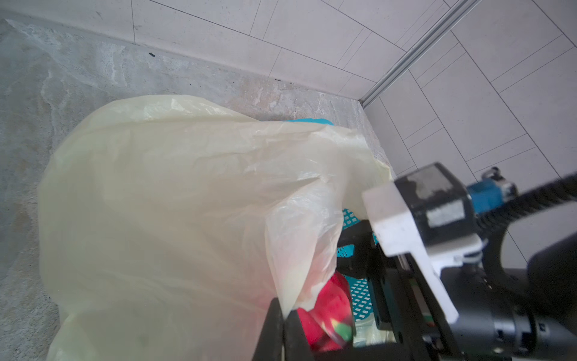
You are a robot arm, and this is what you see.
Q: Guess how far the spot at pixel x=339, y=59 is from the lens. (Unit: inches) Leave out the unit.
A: 24
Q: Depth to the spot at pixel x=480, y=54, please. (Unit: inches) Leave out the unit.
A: 23
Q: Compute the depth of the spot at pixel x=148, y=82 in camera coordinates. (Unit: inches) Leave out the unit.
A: 14
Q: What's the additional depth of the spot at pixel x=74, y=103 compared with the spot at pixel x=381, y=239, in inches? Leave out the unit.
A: 7
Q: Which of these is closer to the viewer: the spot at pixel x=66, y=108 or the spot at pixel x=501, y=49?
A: spot at pixel x=66, y=108
